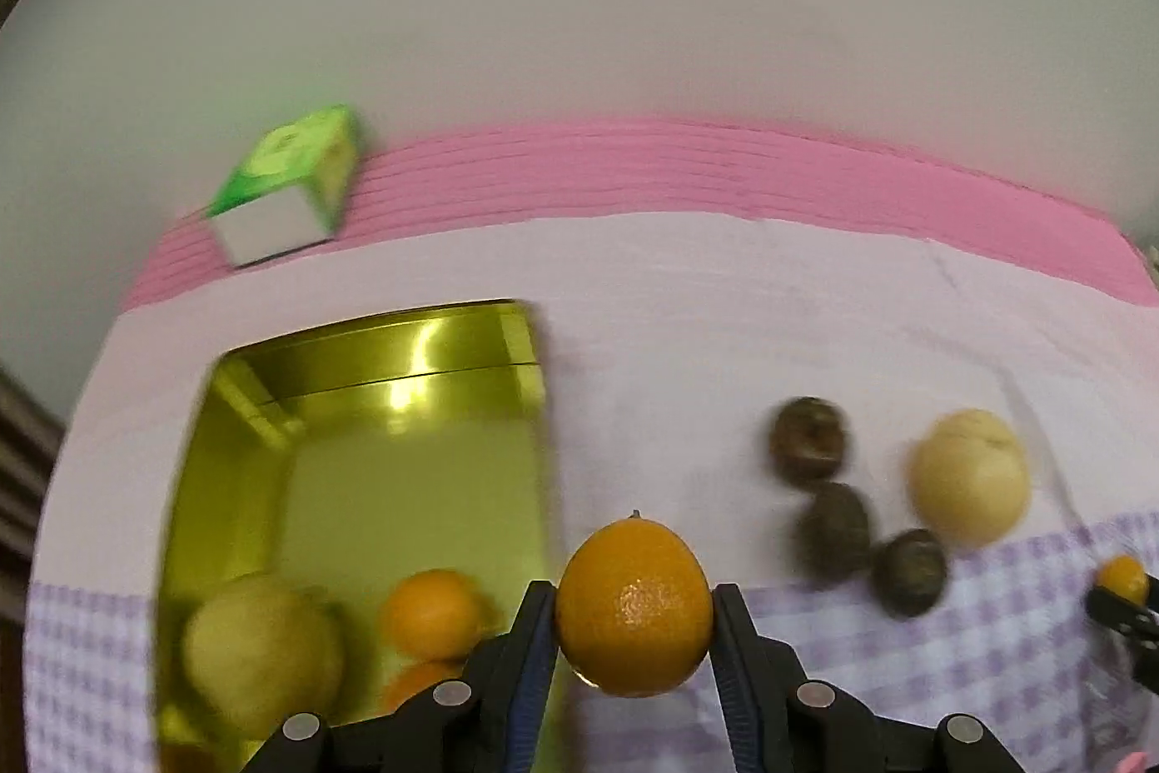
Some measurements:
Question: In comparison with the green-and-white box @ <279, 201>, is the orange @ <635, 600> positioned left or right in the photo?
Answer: Right

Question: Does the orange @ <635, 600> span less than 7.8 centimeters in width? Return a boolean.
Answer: True

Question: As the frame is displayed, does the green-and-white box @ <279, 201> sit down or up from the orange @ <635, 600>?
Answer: Up

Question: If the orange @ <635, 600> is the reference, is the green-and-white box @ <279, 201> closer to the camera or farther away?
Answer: Farther

